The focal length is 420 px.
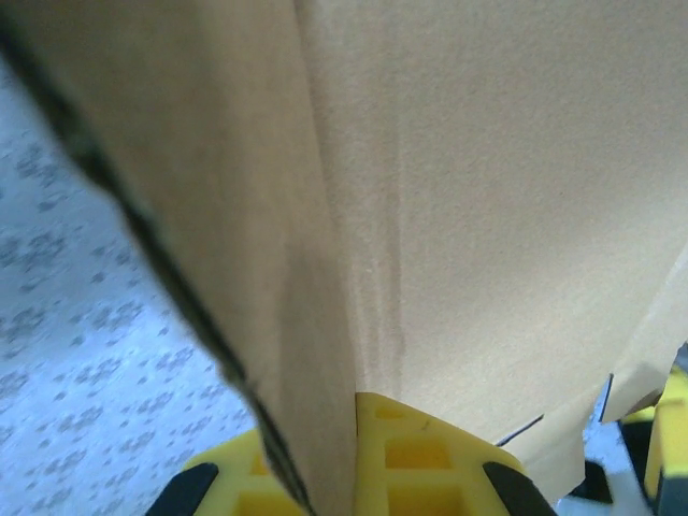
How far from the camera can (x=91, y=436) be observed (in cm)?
53.9

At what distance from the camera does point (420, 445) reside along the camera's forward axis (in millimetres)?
72

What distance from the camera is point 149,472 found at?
66.9cm

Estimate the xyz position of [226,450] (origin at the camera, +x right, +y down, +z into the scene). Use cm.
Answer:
(-2.0, 3.2, 6.9)

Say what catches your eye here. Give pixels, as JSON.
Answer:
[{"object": "cardboard", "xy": [484, 194]}]

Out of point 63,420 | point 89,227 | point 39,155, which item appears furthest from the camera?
point 63,420

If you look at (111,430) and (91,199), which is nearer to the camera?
(91,199)

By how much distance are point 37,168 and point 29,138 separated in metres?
0.024

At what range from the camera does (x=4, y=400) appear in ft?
1.412

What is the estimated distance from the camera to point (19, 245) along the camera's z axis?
1.122 ft

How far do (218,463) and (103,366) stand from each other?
1.612 feet

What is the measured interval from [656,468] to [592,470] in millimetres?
59

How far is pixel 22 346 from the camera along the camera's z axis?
402 mm

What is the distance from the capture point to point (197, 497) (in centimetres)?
5.8

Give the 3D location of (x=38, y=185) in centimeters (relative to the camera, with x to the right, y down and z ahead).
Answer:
(-23.7, -5.6, 32.1)

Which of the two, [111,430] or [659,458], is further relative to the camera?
[111,430]

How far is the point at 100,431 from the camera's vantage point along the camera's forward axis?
54.3cm

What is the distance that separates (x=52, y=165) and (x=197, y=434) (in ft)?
1.662
